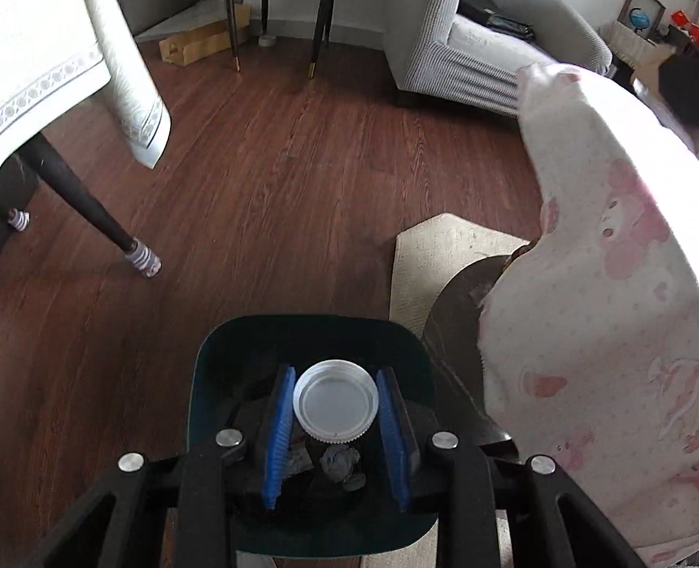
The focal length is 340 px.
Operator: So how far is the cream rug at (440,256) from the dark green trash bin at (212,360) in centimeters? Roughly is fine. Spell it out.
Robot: fifty-five centimetres
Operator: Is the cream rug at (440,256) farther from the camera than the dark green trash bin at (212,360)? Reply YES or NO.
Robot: YES
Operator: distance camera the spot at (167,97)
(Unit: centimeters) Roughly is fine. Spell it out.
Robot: ninety-three centimetres
